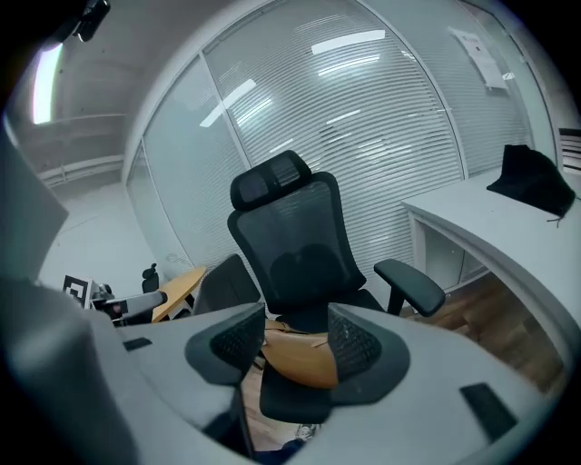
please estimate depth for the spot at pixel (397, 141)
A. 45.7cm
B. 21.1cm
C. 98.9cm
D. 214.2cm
A
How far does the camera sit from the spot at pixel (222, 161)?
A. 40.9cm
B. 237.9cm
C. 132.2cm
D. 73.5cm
D
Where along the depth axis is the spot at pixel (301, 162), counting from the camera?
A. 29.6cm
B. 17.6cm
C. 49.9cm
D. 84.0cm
C
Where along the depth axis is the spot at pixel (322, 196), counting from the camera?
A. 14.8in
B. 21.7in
B
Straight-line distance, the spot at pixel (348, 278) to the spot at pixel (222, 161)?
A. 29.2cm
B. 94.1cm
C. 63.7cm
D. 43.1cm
B
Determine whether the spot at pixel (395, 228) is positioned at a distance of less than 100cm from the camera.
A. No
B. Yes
B
